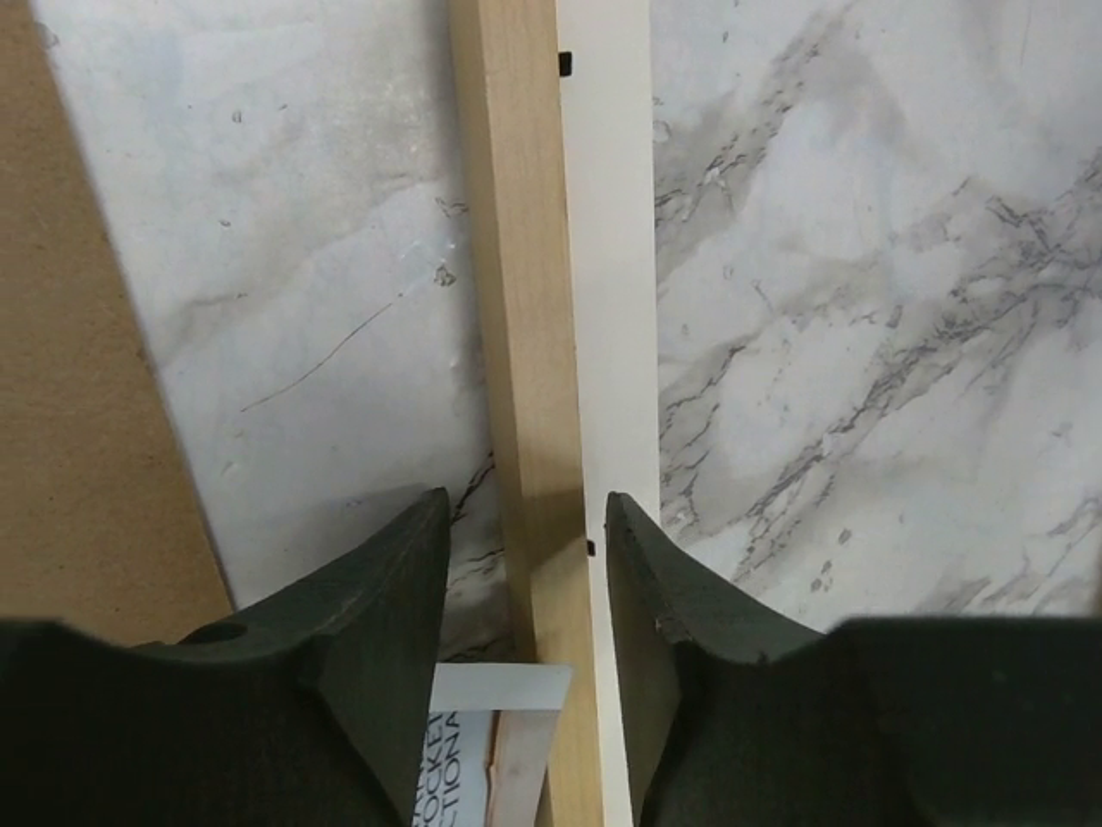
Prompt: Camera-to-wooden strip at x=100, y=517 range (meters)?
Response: 0.121

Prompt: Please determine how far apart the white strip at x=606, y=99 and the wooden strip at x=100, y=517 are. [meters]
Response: 0.130

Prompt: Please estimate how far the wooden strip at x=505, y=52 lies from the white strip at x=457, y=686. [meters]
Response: 0.130

